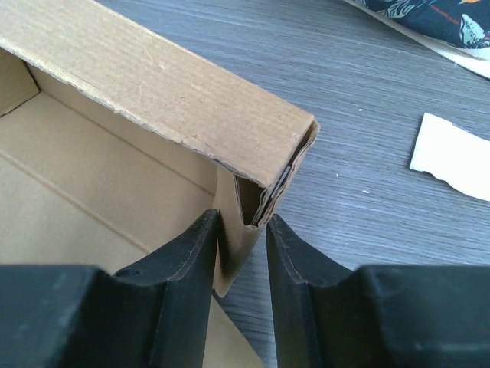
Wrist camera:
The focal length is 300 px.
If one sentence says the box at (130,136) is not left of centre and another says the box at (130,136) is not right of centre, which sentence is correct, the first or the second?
the second

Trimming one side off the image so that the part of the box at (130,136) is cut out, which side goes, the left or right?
left

